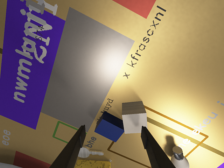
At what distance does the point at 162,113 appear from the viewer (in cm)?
16.5

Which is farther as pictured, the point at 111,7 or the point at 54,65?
the point at 54,65

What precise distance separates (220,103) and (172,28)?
12.5 cm

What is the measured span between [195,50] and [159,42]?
44mm

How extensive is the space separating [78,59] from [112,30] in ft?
0.188

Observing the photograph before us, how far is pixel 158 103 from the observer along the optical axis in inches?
6.29

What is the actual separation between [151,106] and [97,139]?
11.1 cm

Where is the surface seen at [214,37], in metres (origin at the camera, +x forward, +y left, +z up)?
(0.125, -0.117, 0.054)

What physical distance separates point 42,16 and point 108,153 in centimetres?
23.5

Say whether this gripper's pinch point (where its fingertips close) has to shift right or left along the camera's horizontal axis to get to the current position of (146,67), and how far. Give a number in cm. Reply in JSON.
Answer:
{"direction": "right", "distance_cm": 4.4}

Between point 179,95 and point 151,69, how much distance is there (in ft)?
0.182

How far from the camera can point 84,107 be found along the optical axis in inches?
6.79

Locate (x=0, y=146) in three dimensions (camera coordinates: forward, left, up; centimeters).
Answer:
(22.2, 22.6, -12.7)

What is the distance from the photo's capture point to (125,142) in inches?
7.49

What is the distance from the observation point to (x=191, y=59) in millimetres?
135

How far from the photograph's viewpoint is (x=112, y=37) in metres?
0.134

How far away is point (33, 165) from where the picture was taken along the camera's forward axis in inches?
9.21

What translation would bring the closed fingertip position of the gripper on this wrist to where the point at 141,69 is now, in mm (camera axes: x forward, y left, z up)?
(12, -37, 76)

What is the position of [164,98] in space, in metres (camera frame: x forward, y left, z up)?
(0.156, -0.076, -0.021)

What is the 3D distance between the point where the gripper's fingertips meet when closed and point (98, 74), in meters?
0.076

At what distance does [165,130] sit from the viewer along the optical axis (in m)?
0.175

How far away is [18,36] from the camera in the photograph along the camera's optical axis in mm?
143

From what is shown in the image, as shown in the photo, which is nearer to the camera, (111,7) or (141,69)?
(111,7)
